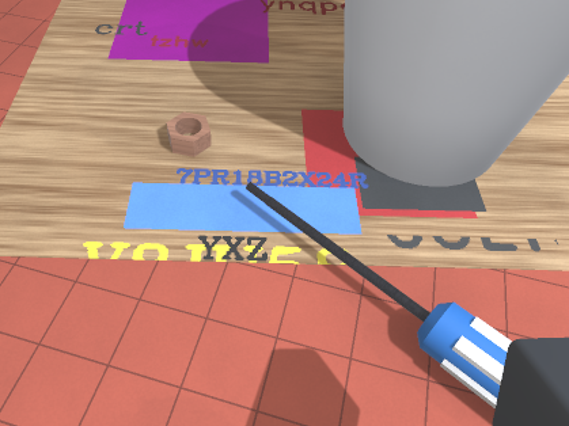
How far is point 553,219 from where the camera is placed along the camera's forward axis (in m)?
0.200

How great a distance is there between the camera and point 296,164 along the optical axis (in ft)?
0.680

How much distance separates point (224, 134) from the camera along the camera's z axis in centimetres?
21.5

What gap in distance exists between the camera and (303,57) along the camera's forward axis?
25.3cm

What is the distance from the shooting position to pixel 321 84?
0.788ft

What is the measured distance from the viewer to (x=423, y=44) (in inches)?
5.97

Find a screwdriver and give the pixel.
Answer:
[440, 328]

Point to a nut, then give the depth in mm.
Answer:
[189,126], 211 mm

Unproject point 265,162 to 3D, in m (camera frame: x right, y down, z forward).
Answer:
(-0.008, -0.020, 0.207)

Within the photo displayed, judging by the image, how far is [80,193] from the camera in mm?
190

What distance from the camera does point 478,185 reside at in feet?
0.681

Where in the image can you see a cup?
(474, 23)
